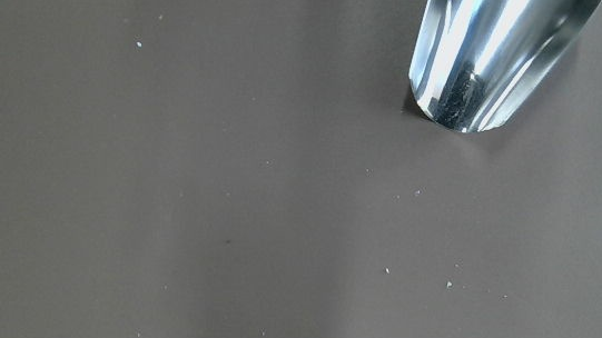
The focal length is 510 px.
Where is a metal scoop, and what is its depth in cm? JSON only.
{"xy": [507, 6], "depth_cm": 31.6}
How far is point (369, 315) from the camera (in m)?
0.333
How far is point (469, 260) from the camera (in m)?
0.332
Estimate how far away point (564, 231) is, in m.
0.330
